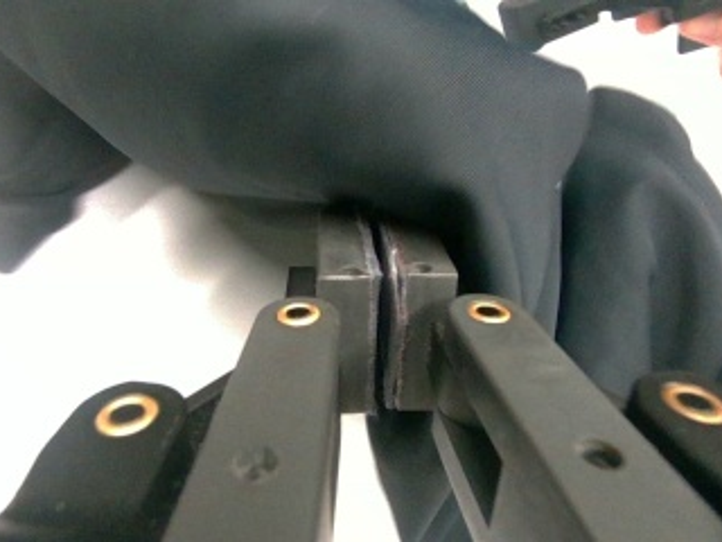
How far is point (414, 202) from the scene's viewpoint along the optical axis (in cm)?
10.2

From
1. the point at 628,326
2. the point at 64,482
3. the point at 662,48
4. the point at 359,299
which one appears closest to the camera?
the point at 64,482

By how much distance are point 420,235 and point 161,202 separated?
0.13 metres

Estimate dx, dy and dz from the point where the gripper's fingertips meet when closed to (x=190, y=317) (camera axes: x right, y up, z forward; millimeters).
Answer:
(-62, -21, 67)

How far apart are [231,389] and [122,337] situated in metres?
0.12

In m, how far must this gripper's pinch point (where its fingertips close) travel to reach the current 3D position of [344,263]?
0.02

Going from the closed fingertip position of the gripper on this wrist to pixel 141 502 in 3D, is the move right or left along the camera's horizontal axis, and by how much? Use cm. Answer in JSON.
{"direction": "left", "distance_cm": 2.3}

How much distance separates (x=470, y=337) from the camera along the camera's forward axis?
0.247 ft

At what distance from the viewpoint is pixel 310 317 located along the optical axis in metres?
0.08

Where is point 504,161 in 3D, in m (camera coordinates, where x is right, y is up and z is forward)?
(0.029, 0.022, 0.101)

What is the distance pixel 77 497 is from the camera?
49mm

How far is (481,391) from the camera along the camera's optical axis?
70 mm

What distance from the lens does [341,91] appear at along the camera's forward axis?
0.09m

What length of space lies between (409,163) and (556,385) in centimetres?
5.0

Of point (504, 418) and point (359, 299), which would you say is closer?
point (504, 418)

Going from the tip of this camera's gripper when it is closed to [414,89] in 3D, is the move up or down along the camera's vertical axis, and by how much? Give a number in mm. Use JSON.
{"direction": "up", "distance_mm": 30}

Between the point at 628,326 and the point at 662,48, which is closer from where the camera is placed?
the point at 628,326

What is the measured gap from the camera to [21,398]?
0.15 meters

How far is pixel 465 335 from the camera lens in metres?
0.08

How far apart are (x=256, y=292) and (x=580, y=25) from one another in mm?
176

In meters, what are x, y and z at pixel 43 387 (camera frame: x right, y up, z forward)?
(-0.101, -0.037, 0.151)

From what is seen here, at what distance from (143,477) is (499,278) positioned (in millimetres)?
75

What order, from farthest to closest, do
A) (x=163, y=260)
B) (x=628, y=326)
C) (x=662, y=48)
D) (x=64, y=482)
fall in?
(x=662, y=48) > (x=163, y=260) > (x=628, y=326) > (x=64, y=482)

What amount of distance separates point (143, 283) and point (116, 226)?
0.084ft

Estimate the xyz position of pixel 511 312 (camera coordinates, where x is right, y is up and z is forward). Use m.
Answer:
(0.025, -0.007, 0.082)

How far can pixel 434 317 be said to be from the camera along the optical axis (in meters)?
0.09

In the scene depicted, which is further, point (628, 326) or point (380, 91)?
point (628, 326)
